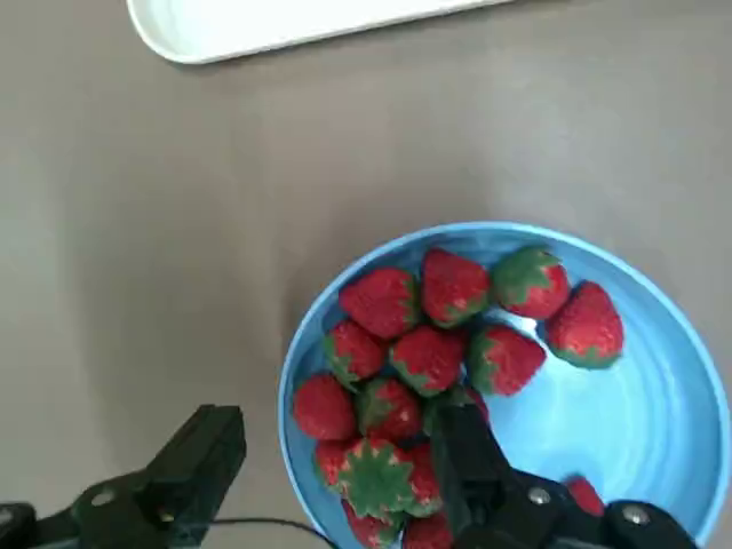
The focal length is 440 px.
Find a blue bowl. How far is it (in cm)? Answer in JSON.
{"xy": [642, 426], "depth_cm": 20.4}
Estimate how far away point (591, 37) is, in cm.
19.2
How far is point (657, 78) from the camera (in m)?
0.188
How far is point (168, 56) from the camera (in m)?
0.228
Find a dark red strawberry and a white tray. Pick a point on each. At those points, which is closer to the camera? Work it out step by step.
Dark red strawberry: pixel (455, 283), depth: about 18.8 cm
White tray: pixel (189, 31), depth: about 22.9 cm
Comparison: 18.8 < 22.9
Answer: dark red strawberry
